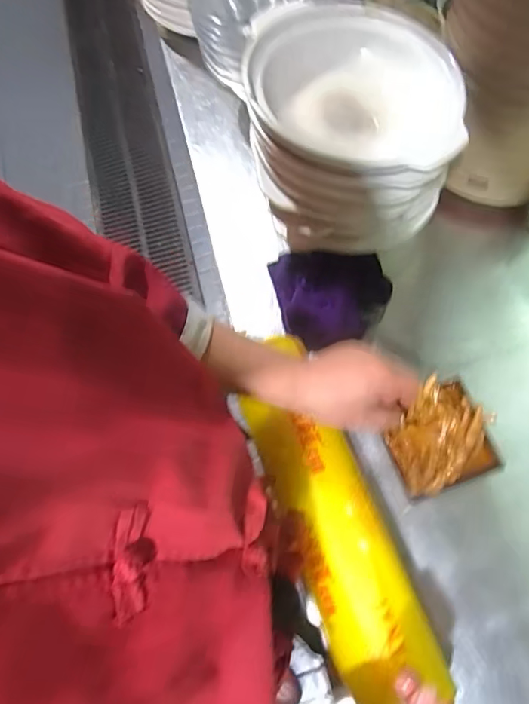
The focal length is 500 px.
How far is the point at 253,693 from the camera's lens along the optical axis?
1.021 feet

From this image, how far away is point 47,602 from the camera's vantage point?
233 millimetres

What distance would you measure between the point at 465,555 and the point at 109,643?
454mm

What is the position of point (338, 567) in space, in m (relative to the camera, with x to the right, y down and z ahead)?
(0.076, 0.213, 0.492)

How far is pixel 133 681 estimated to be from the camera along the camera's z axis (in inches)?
10.32

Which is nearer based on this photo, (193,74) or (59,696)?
(59,696)

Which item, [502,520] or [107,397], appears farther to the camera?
[502,520]

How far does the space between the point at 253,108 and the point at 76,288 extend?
0.354 metres

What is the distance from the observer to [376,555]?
0.499 meters

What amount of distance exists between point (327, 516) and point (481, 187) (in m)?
0.537

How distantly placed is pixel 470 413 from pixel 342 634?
28.1cm

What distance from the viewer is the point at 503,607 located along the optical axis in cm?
54.2

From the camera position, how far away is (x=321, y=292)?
68.3cm

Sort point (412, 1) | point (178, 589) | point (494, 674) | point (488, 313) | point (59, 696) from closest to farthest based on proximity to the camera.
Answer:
point (59, 696)
point (178, 589)
point (494, 674)
point (488, 313)
point (412, 1)

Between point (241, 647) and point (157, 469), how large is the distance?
0.415 feet

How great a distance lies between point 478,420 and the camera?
0.560 metres

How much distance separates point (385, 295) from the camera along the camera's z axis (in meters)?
0.680

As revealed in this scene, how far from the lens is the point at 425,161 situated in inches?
20.97

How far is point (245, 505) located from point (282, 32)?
0.586m

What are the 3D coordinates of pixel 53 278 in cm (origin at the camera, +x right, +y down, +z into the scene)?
(-11.6, -4.2, 30.3)

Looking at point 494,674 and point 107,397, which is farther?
point 494,674

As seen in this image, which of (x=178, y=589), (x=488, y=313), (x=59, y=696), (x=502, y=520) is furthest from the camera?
(x=488, y=313)

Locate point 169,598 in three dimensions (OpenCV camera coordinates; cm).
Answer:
(-5.1, 14.0, 29.5)
